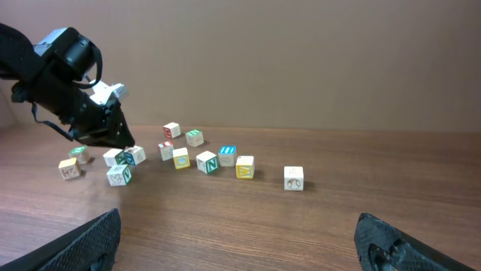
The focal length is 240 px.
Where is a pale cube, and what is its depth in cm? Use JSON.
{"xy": [293, 172], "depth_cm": 39.8}
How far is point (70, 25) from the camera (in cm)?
66.7
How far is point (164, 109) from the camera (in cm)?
70.8
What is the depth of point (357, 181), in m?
0.410
